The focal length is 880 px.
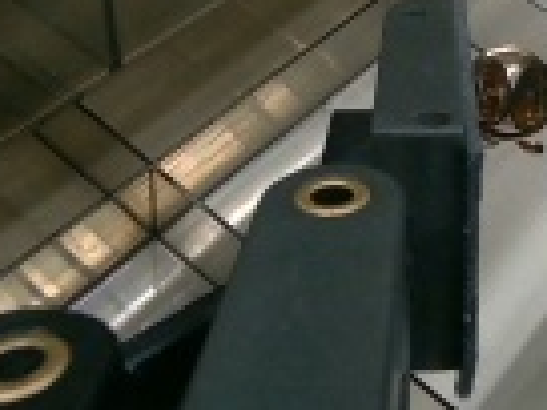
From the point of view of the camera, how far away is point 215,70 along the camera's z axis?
0.552 feet

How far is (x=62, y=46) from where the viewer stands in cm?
10.3

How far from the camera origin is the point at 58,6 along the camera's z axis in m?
0.10

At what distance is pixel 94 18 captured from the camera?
105mm

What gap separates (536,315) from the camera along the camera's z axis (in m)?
0.14
